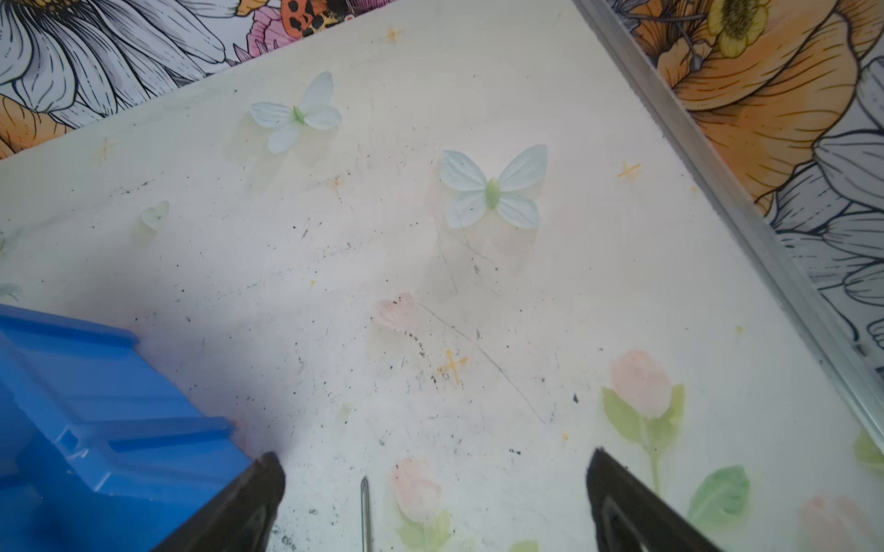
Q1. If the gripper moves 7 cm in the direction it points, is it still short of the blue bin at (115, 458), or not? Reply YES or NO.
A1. NO.

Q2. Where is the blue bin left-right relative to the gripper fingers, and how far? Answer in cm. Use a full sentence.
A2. Measured left/right from the fingertips, the blue bin sits 17 cm left.

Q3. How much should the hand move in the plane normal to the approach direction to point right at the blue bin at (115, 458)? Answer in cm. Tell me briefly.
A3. It's 17 cm left and 6 cm down.

